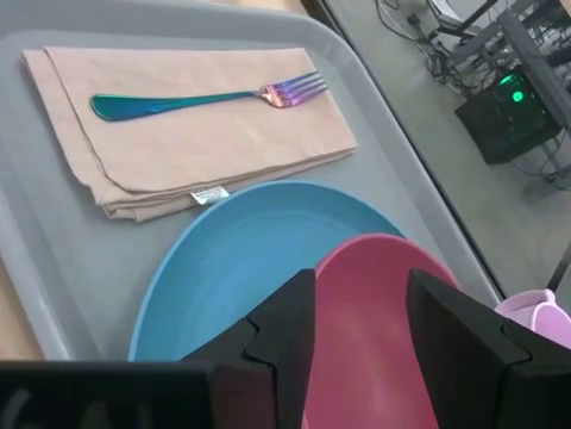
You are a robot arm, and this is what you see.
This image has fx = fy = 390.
(1) please estimate depth for the blue plate @ (240, 249)
Give it in metres. Round it. Digits only.
Solution: 0.25
(2) Checking: how far is the tan napkin @ (206, 142) from my camera right now in metres? Round it. Digits only.
Solution: 0.28
(3) Depth-wise, which is further back, the fork @ (206, 98) or the pink bowl @ (383, 268)?
Solution: fork
